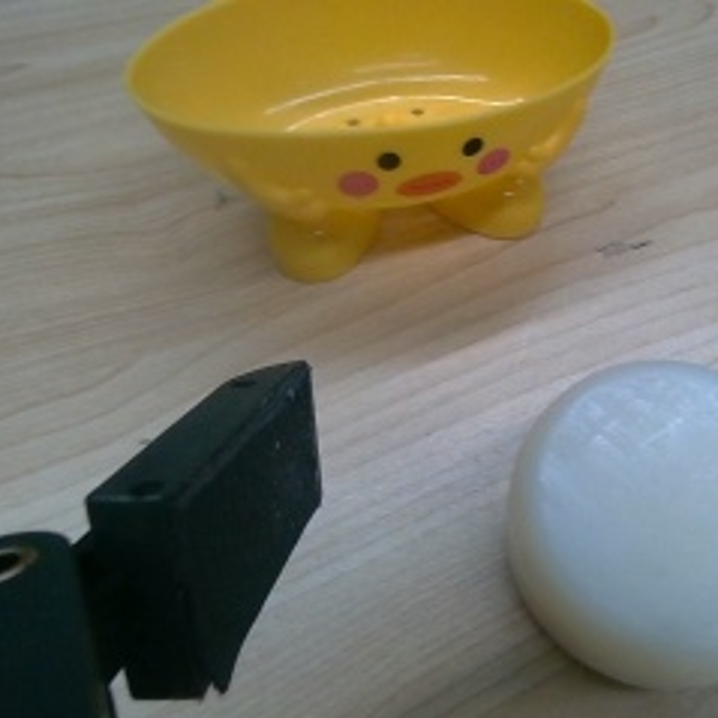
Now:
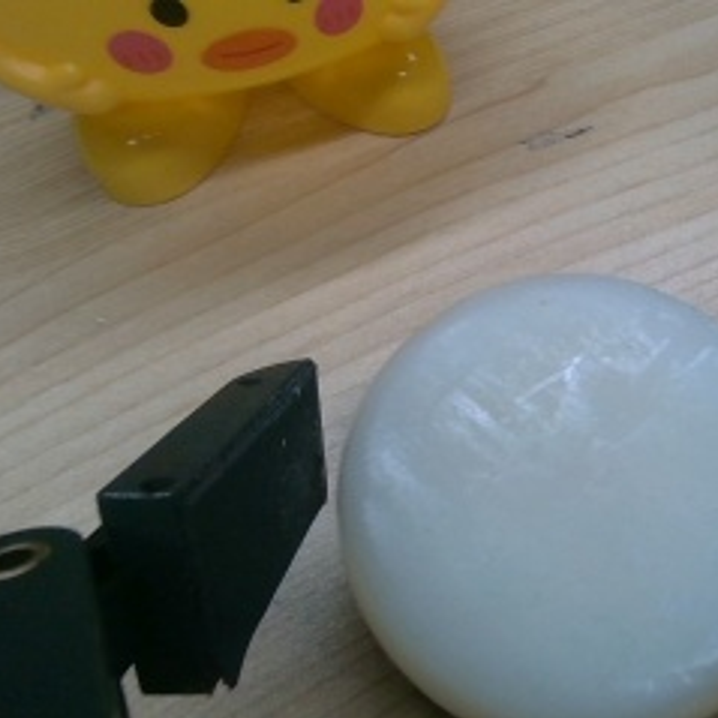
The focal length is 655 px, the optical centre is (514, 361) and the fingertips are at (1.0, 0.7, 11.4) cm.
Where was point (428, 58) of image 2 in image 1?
[532, 183]
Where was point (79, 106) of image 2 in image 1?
[301, 216]
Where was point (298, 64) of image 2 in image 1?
[454, 191]
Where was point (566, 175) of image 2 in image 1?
[633, 278]
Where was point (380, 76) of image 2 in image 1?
[495, 195]
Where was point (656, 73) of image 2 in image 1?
[698, 201]
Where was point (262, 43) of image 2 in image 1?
[439, 180]
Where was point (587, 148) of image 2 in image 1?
[648, 258]
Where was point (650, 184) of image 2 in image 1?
[697, 289]
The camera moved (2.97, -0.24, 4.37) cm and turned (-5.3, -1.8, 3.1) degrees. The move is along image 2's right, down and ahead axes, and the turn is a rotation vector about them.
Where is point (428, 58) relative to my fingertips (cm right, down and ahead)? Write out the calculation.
Same point in image 1: (532, 183)
Lens distortion: small
Corrected for the turn = (532, 183) rotated by (5.3, 1.8, -3.1) degrees = (542, 115)
Disparity in x = 542 - 428 = 114 px
Pixels from centre = 542 - 514 = 28 px
Depth = (focal length * move right - pixels from centre * move ahead) / disparity = (655 * 2.97 - 28 * 4.37) / 114 = (1945.35 - 122.36) / 114 = 1822.99 / 114 = 16.0 cm
Right of the camera = (x - centre x) * depth / focal length = (428 - 514) * 16.0 / 655 = -2.1 cm
Down from the camera = (y - centre y) * depth / focal length = (58 - 361) * 16.0 / 655 = -7.4 cm
Offset = (right, down, depth) - fingertips = (-2.1, -7.4, 16.0) - (1.0, 0.7, 11.4) = (-3.1, -8.1, 4.6) cm
Between the fingers? no
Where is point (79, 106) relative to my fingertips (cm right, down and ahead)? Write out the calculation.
Same point in image 1: (301, 216)
Lens distortion: small
Corrected for the turn = (301, 216) rotated by (5.3, 1.8, -3.1) degrees = (309, 164)
Disparity in x = 309 - 79 = 230 px
Pixels from centre = 309 - 514 = -205 px
Depth = (focal length * move right - pixels from centre * move ahead) / disparity = (655 * 2.97 - (-205) * 4.37) / 230 = (1945.35 - (-895.85)) / 230 = 2841.2 / 230 = 12.4 cm
Right of the camera = (x - centre x) * depth / focal length = (79 - 514) * 12.4 / 655 = -8.2 cm
Down from the camera = (y - centre y) * depth / focal length = (106 - 361) * 12.4 / 655 = -4.8 cm
Offset = (right, down, depth) - fingertips = (-8.2, -4.8, 12.4) - (1.0, 0.7, 11.4) = (-9.2, -5.5, 1.0) cm
Between the fingers? no
